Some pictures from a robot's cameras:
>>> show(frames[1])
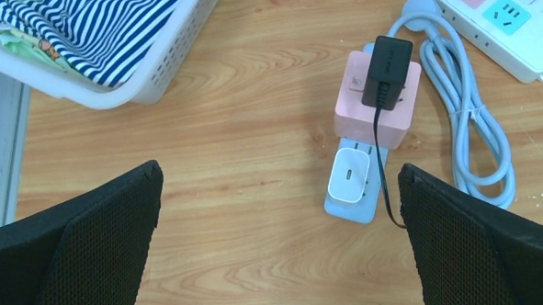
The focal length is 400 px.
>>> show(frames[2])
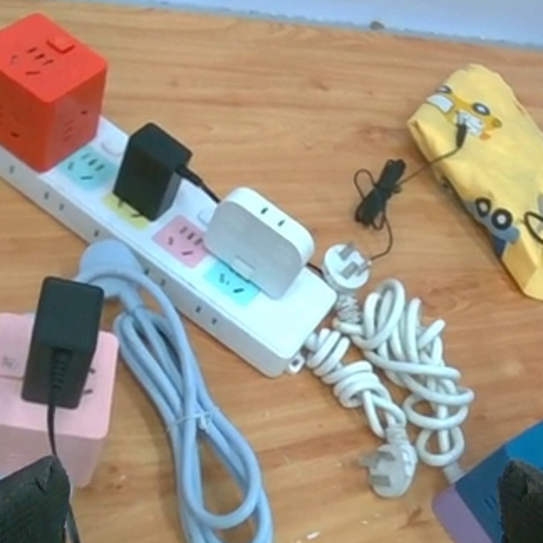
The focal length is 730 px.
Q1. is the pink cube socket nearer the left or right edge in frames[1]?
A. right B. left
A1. A

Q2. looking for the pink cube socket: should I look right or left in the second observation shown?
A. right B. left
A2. B

